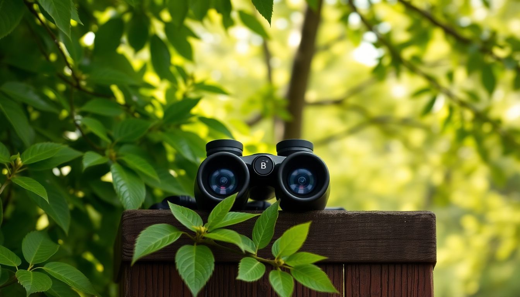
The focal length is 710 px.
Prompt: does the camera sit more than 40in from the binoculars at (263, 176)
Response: No

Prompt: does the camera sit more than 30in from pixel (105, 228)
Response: Yes

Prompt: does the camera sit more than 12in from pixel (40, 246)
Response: Yes

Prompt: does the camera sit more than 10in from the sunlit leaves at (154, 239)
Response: Yes

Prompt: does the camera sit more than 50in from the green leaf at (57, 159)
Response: No

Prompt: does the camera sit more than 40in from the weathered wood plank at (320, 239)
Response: No

